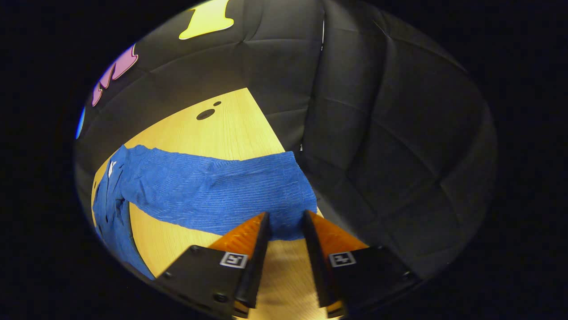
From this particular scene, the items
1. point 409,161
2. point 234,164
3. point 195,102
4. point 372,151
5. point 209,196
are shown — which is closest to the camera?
point 209,196

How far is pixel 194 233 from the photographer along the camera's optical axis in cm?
11.1

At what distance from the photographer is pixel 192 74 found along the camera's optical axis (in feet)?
1.00

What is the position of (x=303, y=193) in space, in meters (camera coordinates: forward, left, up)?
(0.141, -0.019, -0.038)

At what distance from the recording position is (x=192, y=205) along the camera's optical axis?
13.6 cm

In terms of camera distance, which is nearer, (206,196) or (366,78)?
(206,196)

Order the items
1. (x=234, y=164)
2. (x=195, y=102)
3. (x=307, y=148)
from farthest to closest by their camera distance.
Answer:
(x=307, y=148), (x=195, y=102), (x=234, y=164)

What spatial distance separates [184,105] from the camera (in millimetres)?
386

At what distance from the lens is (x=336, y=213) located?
655mm

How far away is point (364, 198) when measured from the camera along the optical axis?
52.5 centimetres

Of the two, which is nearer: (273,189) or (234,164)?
(273,189)

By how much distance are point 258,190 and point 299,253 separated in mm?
85

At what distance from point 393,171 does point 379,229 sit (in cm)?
31.5

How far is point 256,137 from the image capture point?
0.699 feet

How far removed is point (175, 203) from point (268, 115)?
0.50 metres

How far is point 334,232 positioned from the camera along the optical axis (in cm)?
9.2

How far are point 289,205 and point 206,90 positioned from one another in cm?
48.9

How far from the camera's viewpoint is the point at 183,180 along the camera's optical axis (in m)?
0.16

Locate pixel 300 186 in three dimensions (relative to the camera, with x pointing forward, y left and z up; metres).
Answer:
(0.147, -0.018, -0.031)

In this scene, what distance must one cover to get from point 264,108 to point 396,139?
0.49m

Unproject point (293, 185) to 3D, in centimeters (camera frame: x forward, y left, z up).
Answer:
(14.8, -1.0, -3.1)

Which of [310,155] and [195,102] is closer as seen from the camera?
[195,102]

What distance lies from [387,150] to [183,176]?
0.55 m
